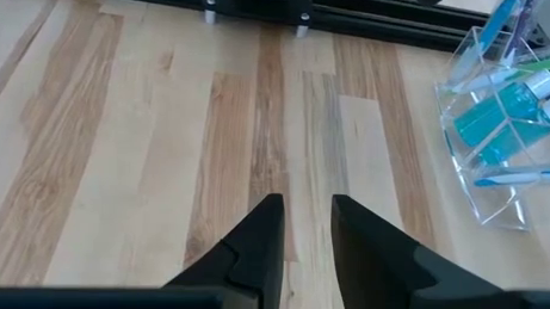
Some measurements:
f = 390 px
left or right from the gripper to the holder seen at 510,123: Right.
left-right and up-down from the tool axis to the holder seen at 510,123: 19.6 cm to the right and 4.5 cm down.
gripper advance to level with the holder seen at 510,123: 22.3 cm.
